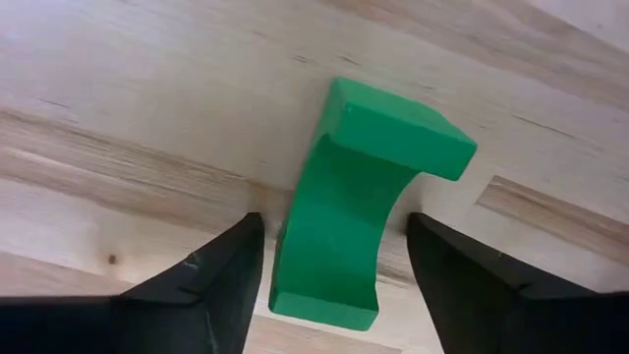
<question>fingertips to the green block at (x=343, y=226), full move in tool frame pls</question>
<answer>left by 2 mm, then up by 12 mm, then back by 20 mm</answer>
